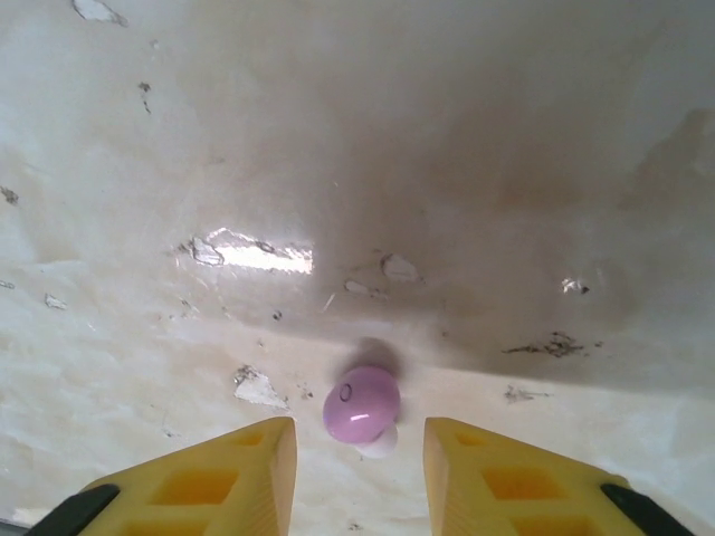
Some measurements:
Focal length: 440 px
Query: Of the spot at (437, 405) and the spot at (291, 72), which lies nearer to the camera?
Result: That would be the spot at (291, 72).
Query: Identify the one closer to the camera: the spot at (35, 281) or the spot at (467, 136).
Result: The spot at (467, 136) is closer to the camera.
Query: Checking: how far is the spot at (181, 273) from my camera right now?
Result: 0.111 m from the camera.
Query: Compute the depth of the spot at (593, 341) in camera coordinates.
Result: Somewhere near 0.096 m.
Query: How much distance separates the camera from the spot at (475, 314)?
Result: Estimated at 0.099 m.
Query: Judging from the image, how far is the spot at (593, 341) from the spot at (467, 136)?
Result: It comes to 0.053 m.
